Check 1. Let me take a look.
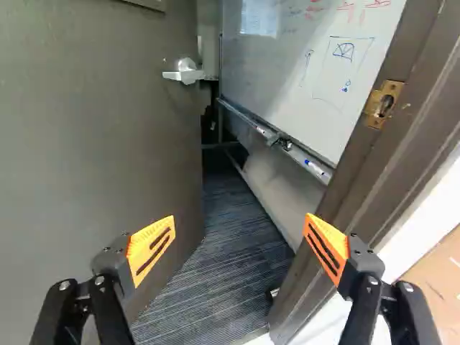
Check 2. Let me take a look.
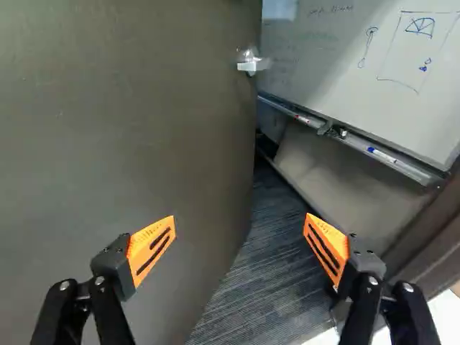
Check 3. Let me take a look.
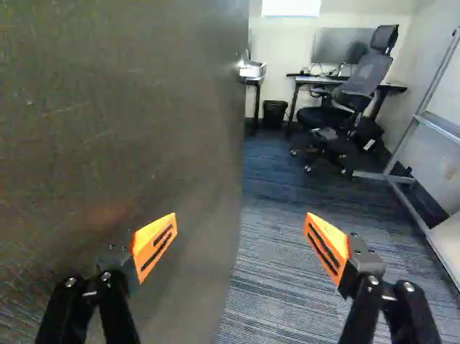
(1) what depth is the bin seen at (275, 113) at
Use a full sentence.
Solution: The distance between the lens and the bin seen at (275, 113) is 265.1 cm.
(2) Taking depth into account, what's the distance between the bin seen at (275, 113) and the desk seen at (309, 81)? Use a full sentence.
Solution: Measured point to point, the bin seen at (275, 113) and the desk seen at (309, 81) are 65.2 cm apart.
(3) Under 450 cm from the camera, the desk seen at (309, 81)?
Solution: yes
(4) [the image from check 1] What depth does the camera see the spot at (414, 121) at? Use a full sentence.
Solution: The image puts the spot at (414, 121) at a depth of 22.7 cm.
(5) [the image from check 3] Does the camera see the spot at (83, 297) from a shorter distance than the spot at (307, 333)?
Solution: yes
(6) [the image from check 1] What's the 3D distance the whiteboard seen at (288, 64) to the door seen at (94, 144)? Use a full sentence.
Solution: Taking depth into account, the whiteboard seen at (288, 64) and the door seen at (94, 144) are 92.5 cm apart.
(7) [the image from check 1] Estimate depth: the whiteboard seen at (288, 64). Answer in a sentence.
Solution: The distance from the camera to the whiteboard seen at (288, 64) comes out to 88.8 cm.
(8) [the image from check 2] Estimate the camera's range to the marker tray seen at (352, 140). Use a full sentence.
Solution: From where the picture was taken, the marker tray seen at (352, 140) is about 83.9 cm away.
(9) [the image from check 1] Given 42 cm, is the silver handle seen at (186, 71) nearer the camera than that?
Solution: no
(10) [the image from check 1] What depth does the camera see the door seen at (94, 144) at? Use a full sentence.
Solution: The z-distance from the camera to the door seen at (94, 144) is 42.8 cm.
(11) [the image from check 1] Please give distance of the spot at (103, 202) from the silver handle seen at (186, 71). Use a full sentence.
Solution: Going straight from the spot at (103, 202) to the silver handle seen at (186, 71) covers 46.3 cm.
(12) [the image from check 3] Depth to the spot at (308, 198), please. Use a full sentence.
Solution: By my estimate, the spot at (308, 198) is 150.8 cm from the camera.
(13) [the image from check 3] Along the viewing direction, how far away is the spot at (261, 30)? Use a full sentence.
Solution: Seen from the camera, the spot at (261, 30) lies at a depth of 228.3 cm.
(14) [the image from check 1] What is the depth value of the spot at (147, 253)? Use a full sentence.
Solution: The distance between the lens and the spot at (147, 253) is 13.9 cm.
